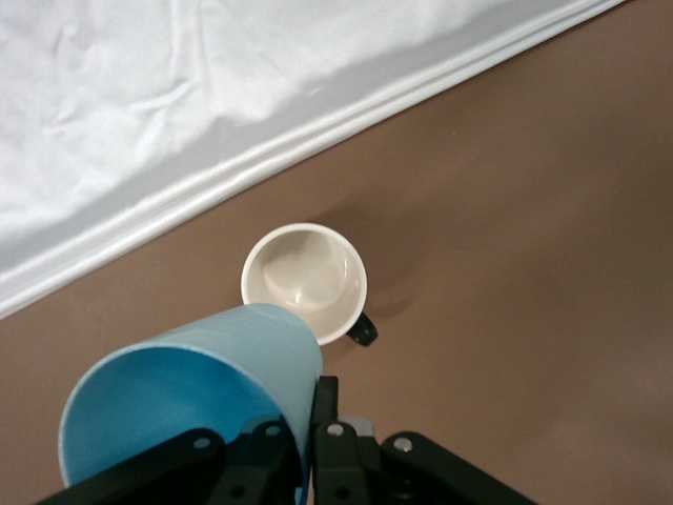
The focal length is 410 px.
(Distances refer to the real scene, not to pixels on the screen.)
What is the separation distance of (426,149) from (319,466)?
0.332 metres

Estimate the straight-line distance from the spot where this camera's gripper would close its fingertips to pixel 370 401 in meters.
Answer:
0.260

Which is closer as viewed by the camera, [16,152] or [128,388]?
[128,388]

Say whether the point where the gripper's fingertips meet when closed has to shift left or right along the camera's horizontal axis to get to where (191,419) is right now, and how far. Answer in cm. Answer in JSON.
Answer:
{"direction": "left", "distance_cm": 5.2}

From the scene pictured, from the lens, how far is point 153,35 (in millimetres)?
357

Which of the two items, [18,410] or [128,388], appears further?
[18,410]

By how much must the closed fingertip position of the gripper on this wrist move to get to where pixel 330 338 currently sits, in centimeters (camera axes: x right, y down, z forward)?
(0.3, 0.0, 14.7)

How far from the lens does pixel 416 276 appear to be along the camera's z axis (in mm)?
393

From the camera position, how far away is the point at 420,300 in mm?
397

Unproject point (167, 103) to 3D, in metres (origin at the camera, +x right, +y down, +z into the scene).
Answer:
(-0.154, -0.137, 0.363)

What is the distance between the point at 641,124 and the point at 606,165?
0.163ft

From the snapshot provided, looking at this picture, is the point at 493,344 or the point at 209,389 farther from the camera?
the point at 493,344

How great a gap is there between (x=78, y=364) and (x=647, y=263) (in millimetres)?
567

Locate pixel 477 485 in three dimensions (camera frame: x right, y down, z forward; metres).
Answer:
(0.032, 0.053, 0.094)

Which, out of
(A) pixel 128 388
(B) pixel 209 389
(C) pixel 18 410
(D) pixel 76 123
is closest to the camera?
(A) pixel 128 388

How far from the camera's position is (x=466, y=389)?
410 millimetres

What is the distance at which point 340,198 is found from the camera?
38.2cm

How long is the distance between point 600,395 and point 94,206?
0.530 m

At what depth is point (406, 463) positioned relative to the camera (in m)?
0.103

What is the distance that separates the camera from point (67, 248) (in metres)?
0.369

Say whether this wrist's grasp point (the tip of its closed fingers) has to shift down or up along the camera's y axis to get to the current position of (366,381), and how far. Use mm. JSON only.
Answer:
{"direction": "down", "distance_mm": 61}

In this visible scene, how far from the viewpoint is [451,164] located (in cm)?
38.2

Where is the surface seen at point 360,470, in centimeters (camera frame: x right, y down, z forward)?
(0.5, 4.9, 9.4)

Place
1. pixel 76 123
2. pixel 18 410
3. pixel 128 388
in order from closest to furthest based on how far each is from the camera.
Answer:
pixel 128 388, pixel 76 123, pixel 18 410

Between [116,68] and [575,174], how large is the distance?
1.426 feet

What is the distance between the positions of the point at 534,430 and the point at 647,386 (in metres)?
0.125

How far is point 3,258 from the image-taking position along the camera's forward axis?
36.8cm
